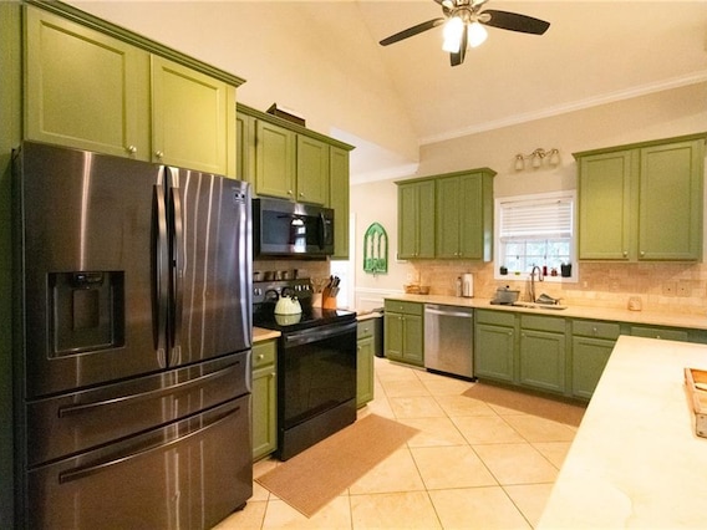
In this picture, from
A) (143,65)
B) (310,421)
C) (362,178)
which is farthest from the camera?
(362,178)

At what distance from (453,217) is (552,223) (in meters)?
1.16

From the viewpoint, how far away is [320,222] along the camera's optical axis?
10.1 feet

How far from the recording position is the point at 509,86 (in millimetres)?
4104

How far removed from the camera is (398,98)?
487 cm

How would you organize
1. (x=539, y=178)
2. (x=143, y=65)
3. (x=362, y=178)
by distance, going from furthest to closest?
1. (x=362, y=178)
2. (x=539, y=178)
3. (x=143, y=65)

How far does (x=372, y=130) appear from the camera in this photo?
14.6 feet

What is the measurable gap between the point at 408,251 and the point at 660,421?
403cm

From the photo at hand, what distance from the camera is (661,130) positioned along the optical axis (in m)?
3.51

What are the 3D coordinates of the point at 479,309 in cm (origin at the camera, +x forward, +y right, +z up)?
(402, 146, -51)

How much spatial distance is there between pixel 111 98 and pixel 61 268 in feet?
2.93

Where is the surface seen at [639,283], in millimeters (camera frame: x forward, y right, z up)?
(3614, 2986, -187)

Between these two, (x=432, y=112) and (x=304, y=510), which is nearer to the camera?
(x=304, y=510)

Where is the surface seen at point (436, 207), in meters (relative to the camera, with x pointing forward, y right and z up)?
(4.75, 1.13, 0.79)

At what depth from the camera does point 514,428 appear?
300 cm

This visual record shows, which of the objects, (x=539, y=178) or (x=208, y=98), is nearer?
(x=208, y=98)

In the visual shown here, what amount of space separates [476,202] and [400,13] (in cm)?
225

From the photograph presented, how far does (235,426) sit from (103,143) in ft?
5.27

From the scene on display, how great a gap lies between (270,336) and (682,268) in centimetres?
393

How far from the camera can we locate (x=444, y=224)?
4681mm

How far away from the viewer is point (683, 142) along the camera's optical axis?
316 cm

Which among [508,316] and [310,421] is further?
[508,316]

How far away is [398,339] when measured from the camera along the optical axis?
15.4 feet
